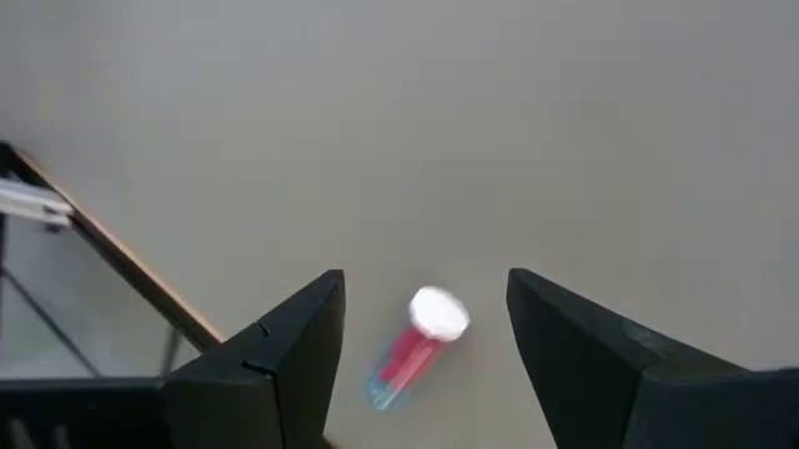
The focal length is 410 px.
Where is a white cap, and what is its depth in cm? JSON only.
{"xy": [440, 316], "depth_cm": 17.5}
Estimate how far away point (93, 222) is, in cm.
33.8
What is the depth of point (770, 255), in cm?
13.7
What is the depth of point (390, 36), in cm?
19.1
